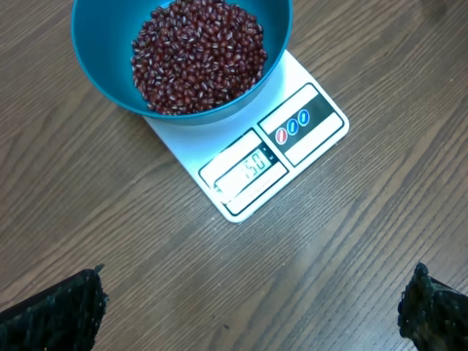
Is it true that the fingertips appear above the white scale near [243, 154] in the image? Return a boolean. false
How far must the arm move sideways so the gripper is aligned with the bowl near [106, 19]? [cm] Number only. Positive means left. +12.8
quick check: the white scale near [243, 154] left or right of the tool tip left
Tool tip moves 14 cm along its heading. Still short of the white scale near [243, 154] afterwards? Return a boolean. true
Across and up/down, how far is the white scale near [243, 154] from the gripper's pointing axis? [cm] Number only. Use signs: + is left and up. +1.4, -4.1
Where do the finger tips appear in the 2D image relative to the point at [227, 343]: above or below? above
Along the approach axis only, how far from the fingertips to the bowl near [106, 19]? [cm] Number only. 22.6
